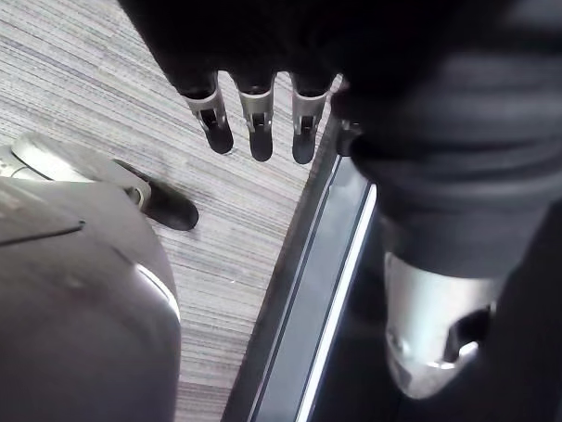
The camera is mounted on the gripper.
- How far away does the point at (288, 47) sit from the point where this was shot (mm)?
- About 72 millimeters.
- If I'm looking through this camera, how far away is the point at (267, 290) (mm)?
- About 633 millimeters.
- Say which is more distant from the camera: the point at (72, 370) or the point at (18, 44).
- The point at (18, 44).
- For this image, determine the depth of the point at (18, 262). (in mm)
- About 78 millimeters.
